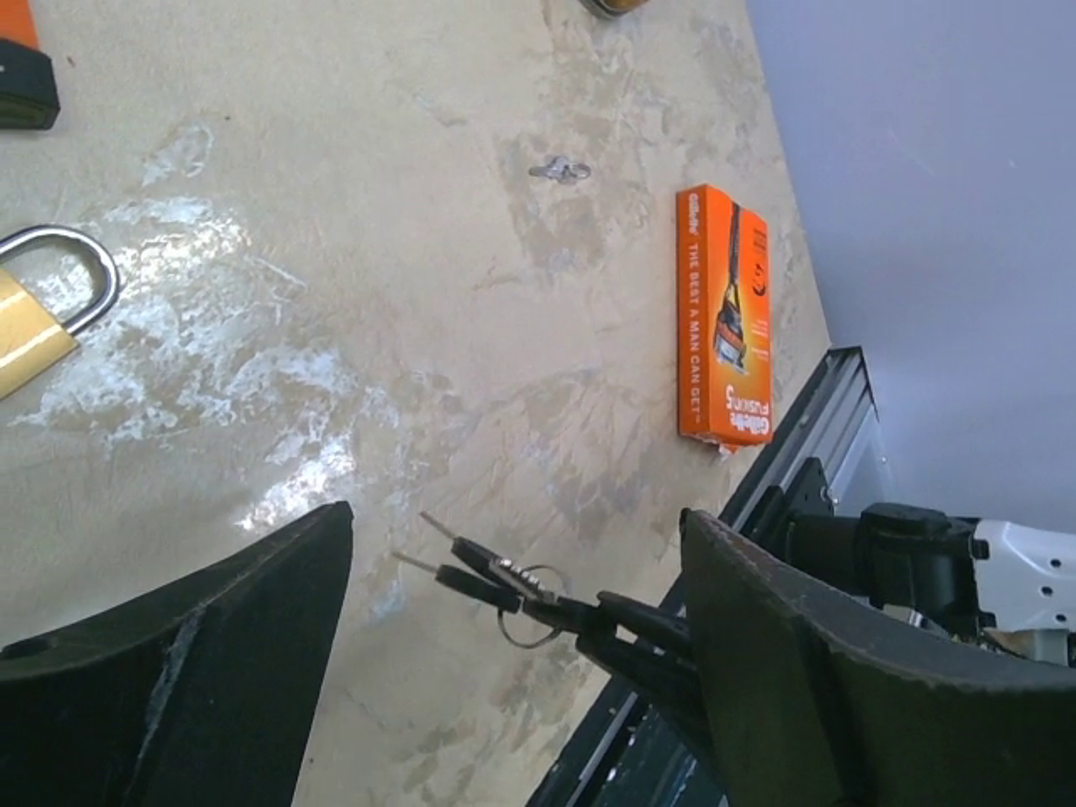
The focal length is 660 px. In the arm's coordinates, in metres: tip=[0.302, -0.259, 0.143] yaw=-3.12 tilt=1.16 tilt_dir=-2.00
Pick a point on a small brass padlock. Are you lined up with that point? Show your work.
Small brass padlock: pixel (36, 340)
Where the gripper would land if lowered vertically: (264, 507)
Gap right in the picture ≈ -0.073 m
Gap up in the picture ≈ 0.048 m
Picture right, in the arm's axes = (cos(yaw), sin(yaw)) = (cos(-3.12), sin(-3.12)) = (-1.000, -0.022)
Picture up, in the arm's axes = (-sin(yaw), cos(yaw)) = (0.022, -1.000)
Move = gap right × picture right + gap up × picture up = -0.073 × (-1.000, -0.022) + 0.048 × (0.022, -1.000) = (0.074, -0.046) m
Goal = tip + move = (0.302, -0.259) + (0.074, -0.046) = (0.376, -0.305) m
Length of the move = √(0.074² + (-0.046)²) = 0.087 m
Lined up (within 0.02 m)? 0.087 ≥ 0.02, so no
